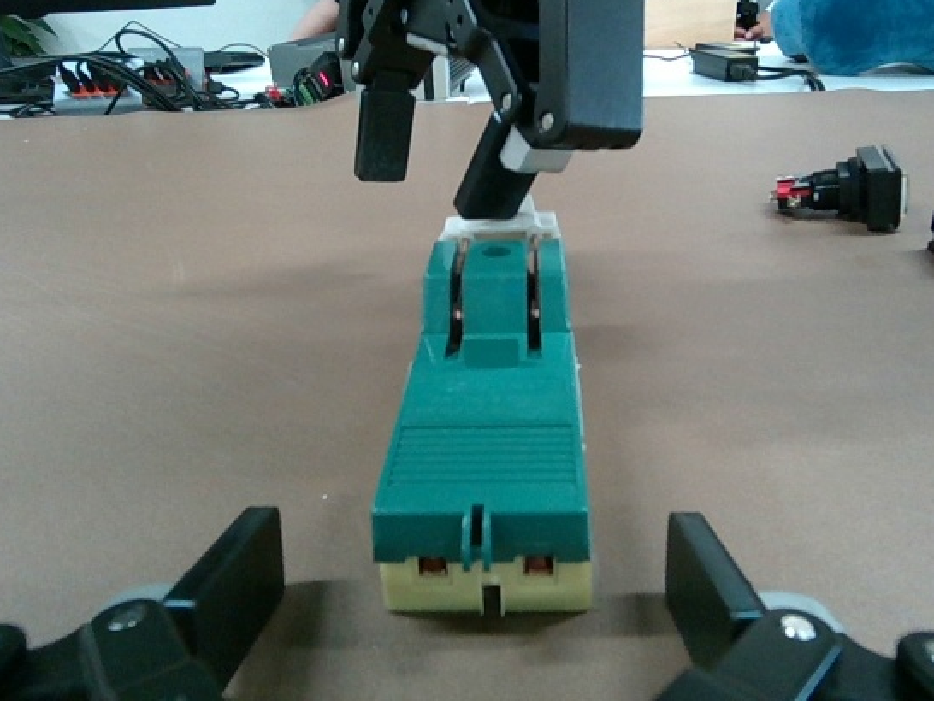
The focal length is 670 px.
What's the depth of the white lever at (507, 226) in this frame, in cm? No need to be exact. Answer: Around 22 cm
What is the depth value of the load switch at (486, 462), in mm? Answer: Around 137 mm
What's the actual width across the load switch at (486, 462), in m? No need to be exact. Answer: Around 0.04 m
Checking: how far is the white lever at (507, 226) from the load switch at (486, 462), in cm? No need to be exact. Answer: Around 10 cm
